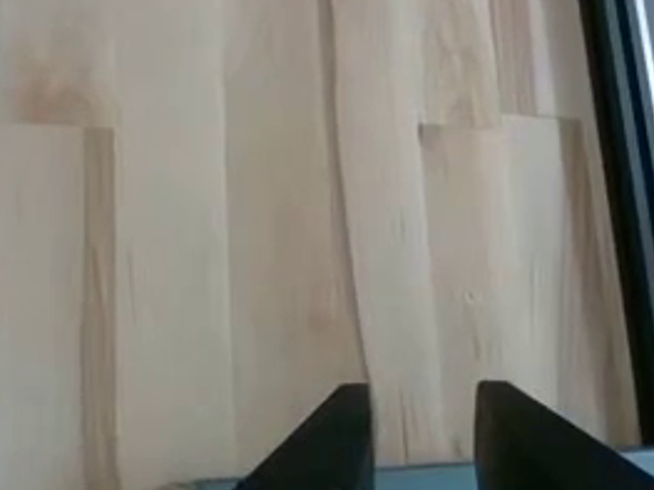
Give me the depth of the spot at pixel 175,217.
about 32.6 cm
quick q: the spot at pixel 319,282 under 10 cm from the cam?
no
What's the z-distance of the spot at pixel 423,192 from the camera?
about 36.0 cm
